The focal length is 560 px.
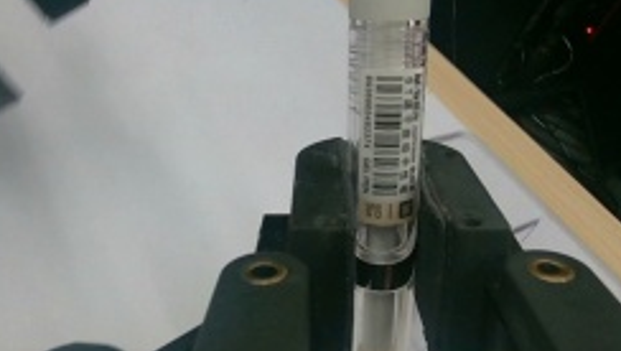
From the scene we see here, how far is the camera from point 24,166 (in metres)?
0.26

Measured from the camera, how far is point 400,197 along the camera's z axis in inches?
3.03

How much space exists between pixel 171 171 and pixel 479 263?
0.785 ft

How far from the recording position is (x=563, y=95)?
6.016 feet

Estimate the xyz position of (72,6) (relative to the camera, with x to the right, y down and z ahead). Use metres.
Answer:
(-0.106, -0.076, 0.247)

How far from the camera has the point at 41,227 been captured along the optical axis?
241 mm

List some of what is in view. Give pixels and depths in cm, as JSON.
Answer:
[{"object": "pen", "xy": [388, 41], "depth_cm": 6.9}]

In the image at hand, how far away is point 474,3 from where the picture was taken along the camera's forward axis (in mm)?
1406

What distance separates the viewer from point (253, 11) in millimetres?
438

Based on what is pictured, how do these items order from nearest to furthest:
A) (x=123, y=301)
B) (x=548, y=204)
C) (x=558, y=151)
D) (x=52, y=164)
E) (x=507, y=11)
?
1. (x=123, y=301)
2. (x=52, y=164)
3. (x=548, y=204)
4. (x=507, y=11)
5. (x=558, y=151)

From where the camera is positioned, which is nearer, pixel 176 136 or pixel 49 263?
pixel 49 263

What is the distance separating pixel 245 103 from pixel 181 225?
11.1 centimetres

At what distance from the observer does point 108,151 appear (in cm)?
28.4

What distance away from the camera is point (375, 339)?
8.9 cm

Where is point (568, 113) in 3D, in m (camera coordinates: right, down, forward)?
(0.901, -0.218, 1.892)

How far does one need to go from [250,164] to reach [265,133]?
31 mm

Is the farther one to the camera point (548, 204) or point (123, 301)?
point (548, 204)

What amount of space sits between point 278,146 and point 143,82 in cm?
8.9
